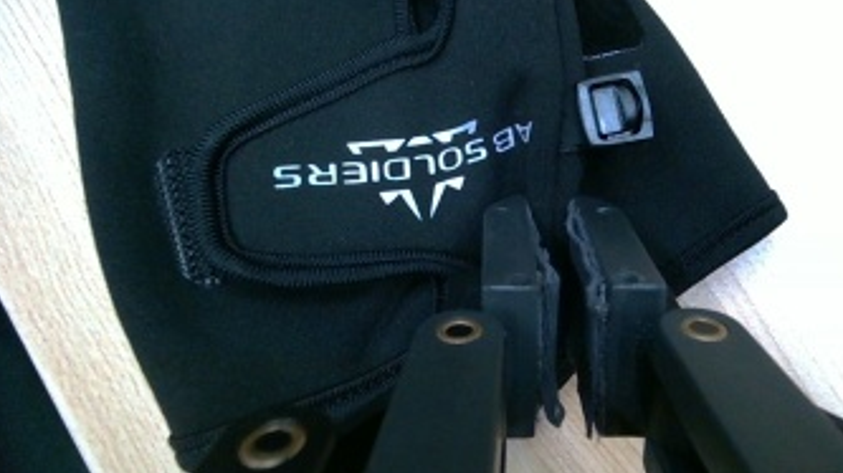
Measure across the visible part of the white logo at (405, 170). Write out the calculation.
Physical size ≈ 1.2 cm
Endpoints: (400, 140), (414, 213)
Size in the image = √((414 − 400)² + (213 − 140)²) = 74 px
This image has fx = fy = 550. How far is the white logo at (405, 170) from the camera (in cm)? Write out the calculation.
Distance = focal length × physical size / size in the image = 550 × 1.2 / 74 = 8.9 cm
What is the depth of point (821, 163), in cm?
12.1
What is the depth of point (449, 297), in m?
0.093
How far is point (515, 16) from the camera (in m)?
0.095
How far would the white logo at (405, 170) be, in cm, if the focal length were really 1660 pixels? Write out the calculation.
Distance = focal length × physical size / size in the image = 1660 × 1.2 / 74 = 26.9 cm
